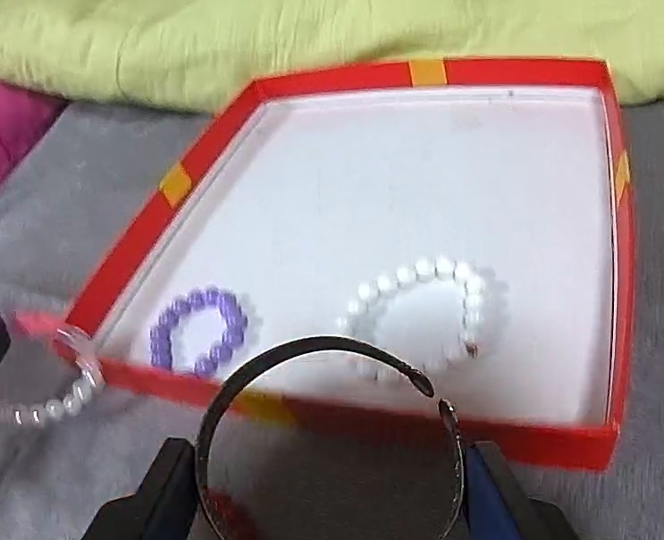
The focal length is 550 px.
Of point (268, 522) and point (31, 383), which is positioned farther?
point (31, 383)

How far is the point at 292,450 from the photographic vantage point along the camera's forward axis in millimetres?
206

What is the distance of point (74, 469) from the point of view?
0.227m

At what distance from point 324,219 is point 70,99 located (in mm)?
450

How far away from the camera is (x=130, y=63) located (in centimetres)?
42.7

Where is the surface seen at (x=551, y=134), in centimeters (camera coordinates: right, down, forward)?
(13.0, -8.1, 30.1)

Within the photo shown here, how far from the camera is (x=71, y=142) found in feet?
1.699

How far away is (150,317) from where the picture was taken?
0.942 ft

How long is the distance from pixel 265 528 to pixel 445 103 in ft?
0.944

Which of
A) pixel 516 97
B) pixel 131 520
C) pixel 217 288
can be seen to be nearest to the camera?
pixel 131 520

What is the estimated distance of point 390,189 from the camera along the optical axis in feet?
0.998

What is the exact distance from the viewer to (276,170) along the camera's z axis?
1.161 ft

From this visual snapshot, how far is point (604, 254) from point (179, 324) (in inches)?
8.31

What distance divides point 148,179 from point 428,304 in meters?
0.275

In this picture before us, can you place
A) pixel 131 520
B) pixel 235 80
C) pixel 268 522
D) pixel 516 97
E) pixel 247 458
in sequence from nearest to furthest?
pixel 131 520 → pixel 268 522 → pixel 247 458 → pixel 516 97 → pixel 235 80

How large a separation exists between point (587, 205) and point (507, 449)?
0.465ft

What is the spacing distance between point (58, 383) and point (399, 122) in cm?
26.6

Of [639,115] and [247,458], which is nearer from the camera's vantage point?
[247,458]

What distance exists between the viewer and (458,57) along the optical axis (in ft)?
1.200

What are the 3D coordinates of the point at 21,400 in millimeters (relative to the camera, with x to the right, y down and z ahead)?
(-178, 73, 272)

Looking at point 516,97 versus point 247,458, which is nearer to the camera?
point 247,458

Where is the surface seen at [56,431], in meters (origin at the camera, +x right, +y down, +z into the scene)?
(-0.141, 0.081, 0.248)

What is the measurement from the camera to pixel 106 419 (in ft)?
0.801
